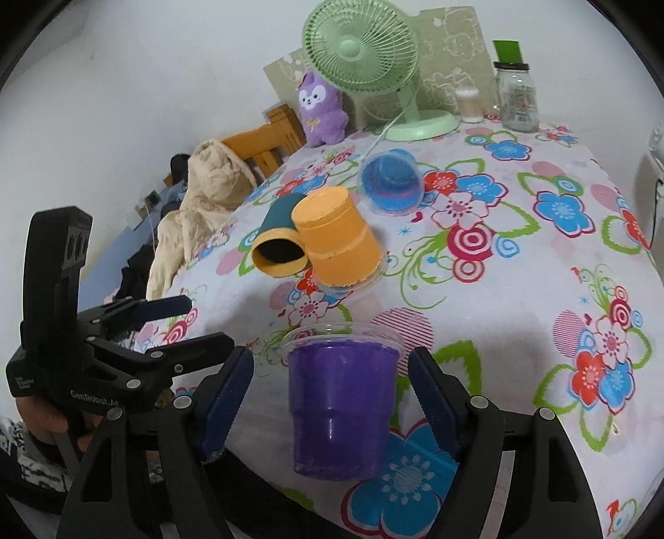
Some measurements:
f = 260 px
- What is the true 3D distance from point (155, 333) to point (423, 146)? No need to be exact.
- ~568 mm
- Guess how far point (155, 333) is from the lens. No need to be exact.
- ~348 mm
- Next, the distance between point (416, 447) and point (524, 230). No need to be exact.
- ~219 mm
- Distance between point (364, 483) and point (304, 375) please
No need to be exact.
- ~91 mm
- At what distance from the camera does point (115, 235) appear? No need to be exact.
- ~992 mm
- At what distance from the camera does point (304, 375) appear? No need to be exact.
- ~118 mm
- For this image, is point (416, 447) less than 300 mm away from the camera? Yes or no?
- yes
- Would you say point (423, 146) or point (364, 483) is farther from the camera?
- point (423, 146)
